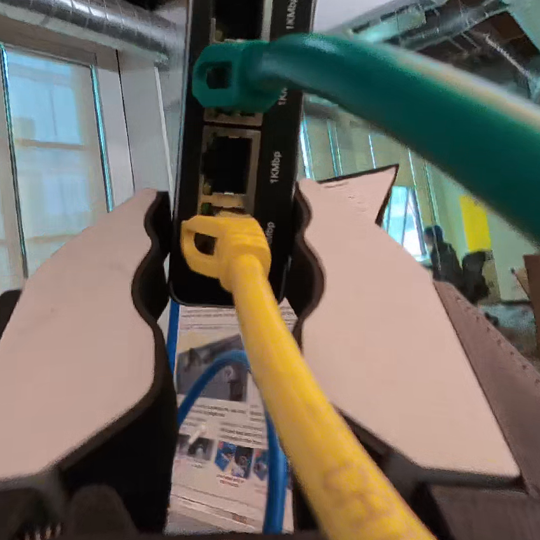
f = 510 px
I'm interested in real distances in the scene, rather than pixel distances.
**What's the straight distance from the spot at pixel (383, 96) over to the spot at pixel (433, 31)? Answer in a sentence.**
The estimated distance from the spot at pixel (433, 31) to the spot at pixel (383, 96) is 4777 millimetres.

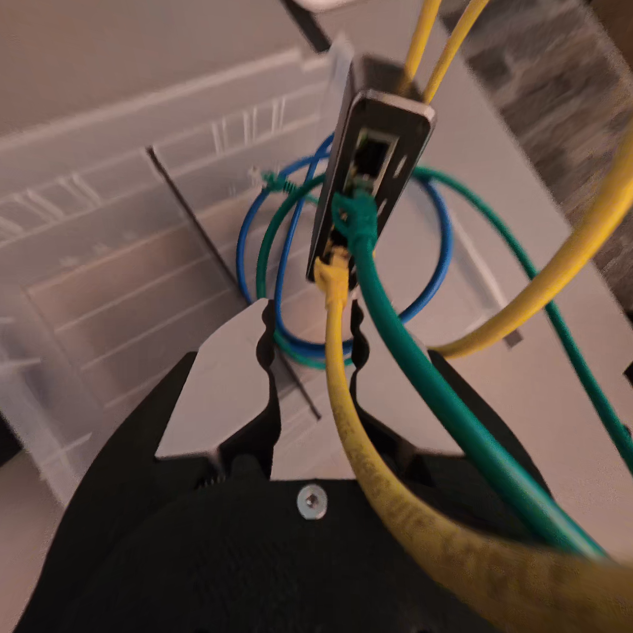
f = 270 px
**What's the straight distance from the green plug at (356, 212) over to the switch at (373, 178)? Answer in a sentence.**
The estimated distance from the switch at (373, 178) to the green plug at (356, 212) is 23 millimetres.

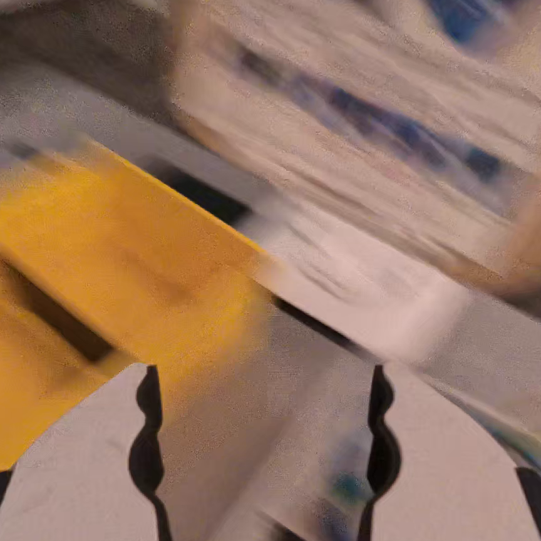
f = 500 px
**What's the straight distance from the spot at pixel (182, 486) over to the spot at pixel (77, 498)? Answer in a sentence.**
The estimated distance from the spot at pixel (77, 498) to the spot at pixel (182, 486) is 323 millimetres.

